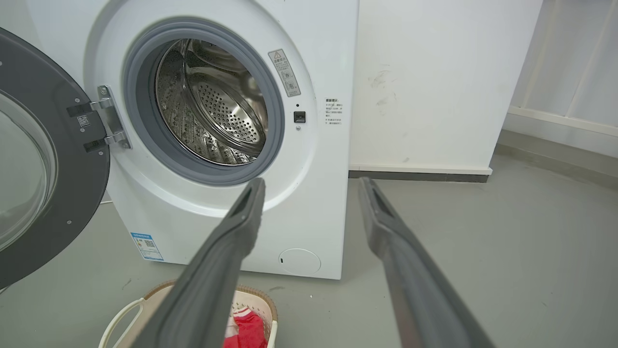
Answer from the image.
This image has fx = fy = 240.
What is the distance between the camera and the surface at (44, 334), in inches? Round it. 22 inches
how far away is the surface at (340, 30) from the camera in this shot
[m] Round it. 0.36 meters
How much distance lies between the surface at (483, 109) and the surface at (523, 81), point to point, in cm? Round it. 63 centimeters
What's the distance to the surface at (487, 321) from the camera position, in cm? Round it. 57 centimeters
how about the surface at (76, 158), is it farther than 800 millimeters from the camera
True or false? false
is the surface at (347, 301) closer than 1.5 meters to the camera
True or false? true
